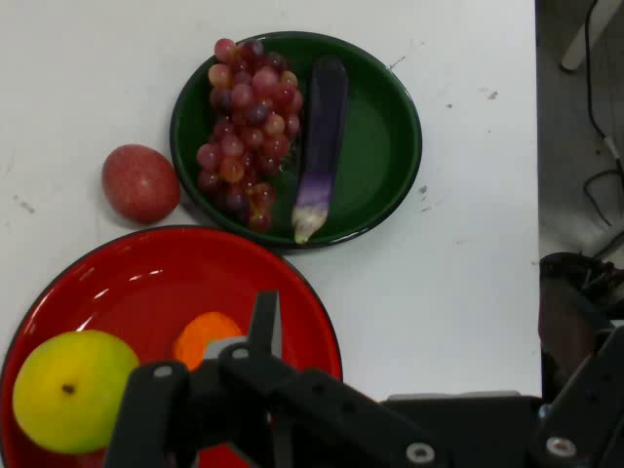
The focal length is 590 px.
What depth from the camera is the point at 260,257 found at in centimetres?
46.2

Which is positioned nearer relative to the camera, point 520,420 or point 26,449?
point 520,420

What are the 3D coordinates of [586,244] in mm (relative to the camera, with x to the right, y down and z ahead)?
(538, 22, 1171)

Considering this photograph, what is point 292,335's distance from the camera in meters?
0.462

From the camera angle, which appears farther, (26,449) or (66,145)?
(66,145)

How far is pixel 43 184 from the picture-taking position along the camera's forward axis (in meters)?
0.512

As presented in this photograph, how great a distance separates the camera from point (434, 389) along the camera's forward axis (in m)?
0.474

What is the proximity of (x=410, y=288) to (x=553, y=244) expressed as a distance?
2.495 ft

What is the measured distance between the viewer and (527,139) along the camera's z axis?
1.880ft

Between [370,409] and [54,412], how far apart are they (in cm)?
31.4

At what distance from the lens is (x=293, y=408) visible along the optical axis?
11.2cm

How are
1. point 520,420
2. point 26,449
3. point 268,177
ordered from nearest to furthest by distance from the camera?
point 520,420
point 26,449
point 268,177

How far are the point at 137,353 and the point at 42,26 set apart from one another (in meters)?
0.346

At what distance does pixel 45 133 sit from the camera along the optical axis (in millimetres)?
533

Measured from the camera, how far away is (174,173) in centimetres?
49.0

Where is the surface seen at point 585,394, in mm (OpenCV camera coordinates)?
(50, 30, 109)

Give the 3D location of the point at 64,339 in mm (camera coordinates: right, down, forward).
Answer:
(-161, 69, 387)

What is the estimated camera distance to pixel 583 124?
129.2 cm

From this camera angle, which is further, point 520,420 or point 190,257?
point 190,257

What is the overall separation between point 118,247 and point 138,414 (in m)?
0.359

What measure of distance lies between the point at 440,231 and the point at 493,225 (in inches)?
1.98

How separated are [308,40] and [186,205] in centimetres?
19.2

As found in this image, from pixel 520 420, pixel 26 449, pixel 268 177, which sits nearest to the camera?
pixel 520 420
